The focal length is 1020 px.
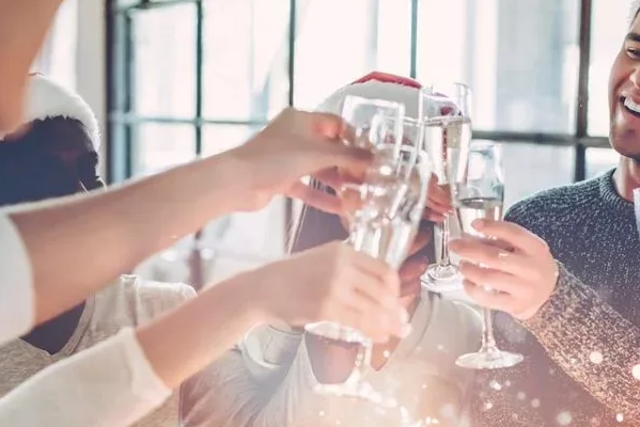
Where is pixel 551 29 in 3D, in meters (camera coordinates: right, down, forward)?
(0.67, -0.54, 2.93)

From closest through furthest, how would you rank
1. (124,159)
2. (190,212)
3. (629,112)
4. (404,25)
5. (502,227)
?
(190,212)
(502,227)
(629,112)
(404,25)
(124,159)

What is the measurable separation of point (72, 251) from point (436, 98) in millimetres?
554

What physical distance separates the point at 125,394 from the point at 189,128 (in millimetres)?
4005

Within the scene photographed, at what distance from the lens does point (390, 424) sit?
5.18 ft

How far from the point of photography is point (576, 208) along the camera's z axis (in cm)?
155

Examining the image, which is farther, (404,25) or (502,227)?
(404,25)

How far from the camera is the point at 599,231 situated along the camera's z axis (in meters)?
1.50

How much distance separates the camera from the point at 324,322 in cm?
86

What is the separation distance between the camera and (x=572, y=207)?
1.55 m

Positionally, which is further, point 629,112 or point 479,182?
point 629,112

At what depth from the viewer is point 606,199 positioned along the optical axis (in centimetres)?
152

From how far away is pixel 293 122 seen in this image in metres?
0.94

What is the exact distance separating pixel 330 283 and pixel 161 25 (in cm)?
444

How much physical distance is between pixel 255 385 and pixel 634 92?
2.33 feet

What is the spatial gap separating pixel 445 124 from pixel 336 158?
24 cm

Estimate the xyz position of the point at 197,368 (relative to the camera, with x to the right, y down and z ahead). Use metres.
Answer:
(-0.10, 0.12, 0.81)

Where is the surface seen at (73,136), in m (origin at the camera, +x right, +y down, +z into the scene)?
(-0.36, -0.11, 1.56)

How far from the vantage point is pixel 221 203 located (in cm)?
88

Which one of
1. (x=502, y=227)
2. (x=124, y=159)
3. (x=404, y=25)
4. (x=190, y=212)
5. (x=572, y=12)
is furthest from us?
(x=124, y=159)

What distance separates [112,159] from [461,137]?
4452 mm

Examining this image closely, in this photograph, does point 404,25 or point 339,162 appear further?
point 404,25

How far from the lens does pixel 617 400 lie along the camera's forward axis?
1.28m
